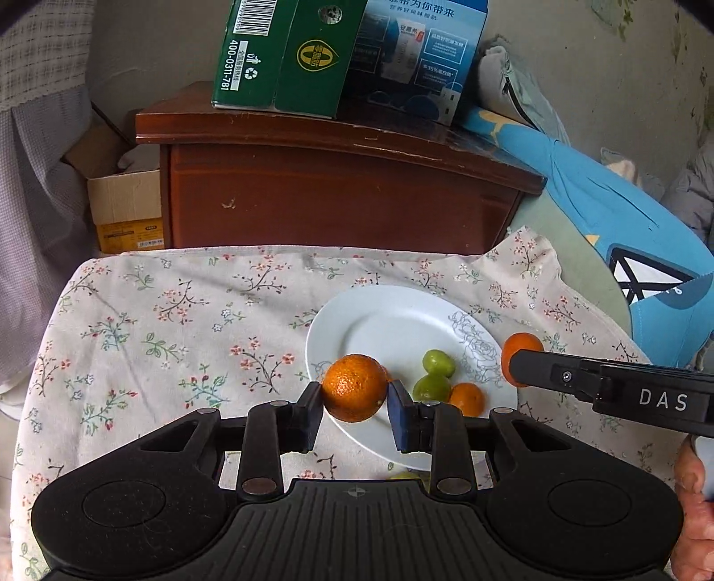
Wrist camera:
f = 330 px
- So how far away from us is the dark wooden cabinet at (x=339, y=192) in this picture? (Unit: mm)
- about 338 mm
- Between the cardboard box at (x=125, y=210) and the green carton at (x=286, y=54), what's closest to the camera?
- the green carton
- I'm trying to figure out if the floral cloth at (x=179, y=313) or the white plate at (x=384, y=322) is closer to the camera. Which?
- the floral cloth
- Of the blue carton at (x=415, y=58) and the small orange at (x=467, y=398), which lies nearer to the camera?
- the small orange
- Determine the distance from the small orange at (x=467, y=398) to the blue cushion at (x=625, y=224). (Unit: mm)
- about 278 mm
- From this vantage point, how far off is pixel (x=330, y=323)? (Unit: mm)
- about 300 mm
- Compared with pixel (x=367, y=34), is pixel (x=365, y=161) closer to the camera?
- yes
